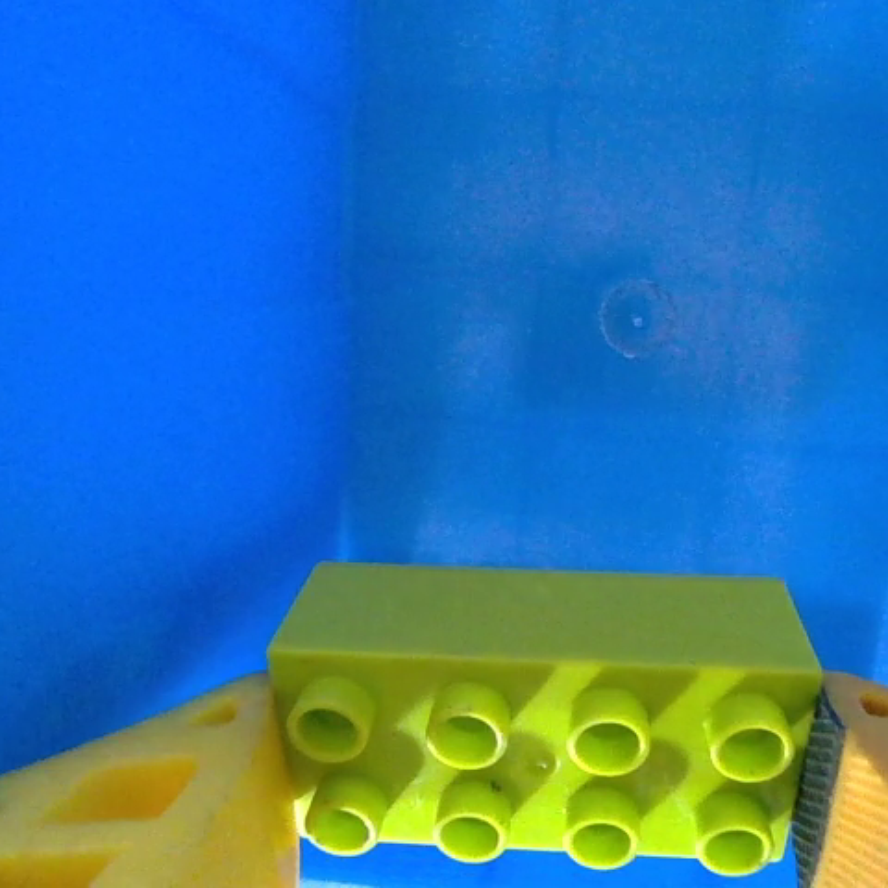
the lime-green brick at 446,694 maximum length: 0.061 m
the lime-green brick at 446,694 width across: 0.034 m
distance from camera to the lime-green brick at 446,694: 0.082 m
